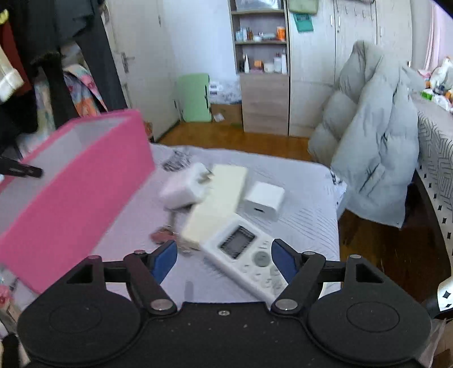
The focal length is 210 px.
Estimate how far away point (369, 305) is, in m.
0.048
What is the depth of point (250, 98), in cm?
186.5
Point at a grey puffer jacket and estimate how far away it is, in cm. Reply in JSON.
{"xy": [367, 134], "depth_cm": 50.3}
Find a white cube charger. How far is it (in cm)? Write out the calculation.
Position in the image: (263, 201)
Opposite edges: (245, 195), (281, 204)
Size in pixels = √((281 − 245)² + (204 − 195)²) = 37 px
Actual size ≈ 4.5 cm
Distance from the camera = focal length × actual size / size in pixels = 210 × 4.5 / 37 = 25.5 cm
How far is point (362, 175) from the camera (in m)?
0.601
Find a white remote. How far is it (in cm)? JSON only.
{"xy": [239, 248], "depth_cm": 19.7}
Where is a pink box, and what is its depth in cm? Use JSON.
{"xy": [95, 162], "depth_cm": 23.2}
